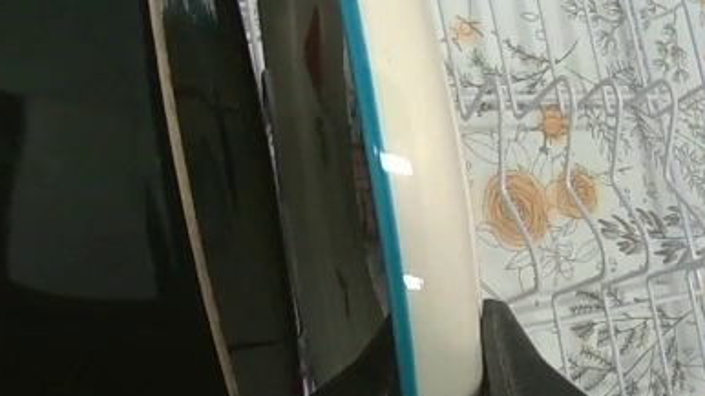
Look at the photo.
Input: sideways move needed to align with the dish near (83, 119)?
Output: left 45 mm
